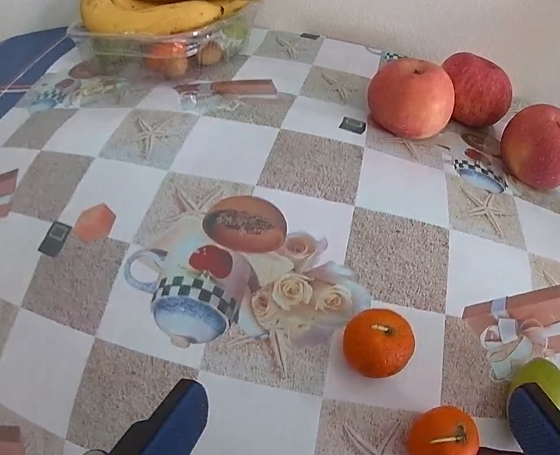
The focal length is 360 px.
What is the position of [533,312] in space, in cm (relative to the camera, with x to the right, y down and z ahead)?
(16.3, 5.3, 18.9)

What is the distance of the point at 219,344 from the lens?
0.181 metres

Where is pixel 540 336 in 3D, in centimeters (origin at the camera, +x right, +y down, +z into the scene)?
(16.5, 6.7, 18.1)

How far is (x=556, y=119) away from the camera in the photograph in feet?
0.764

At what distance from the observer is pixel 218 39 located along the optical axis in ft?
0.946

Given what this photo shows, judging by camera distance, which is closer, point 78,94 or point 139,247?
point 139,247

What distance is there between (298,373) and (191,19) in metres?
0.290

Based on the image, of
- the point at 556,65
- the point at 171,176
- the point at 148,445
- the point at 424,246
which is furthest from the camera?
the point at 556,65

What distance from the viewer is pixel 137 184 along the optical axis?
236mm

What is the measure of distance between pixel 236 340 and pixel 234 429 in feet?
0.151

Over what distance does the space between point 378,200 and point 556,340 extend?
0.156 meters

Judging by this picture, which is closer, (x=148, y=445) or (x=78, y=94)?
(x=148, y=445)

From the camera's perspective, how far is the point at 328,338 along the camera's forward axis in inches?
7.25

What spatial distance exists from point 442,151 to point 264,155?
0.146 m

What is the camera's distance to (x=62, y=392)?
0.518 feet

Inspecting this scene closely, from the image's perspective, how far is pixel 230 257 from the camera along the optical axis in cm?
20.9

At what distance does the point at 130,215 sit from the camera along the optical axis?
0.222 m

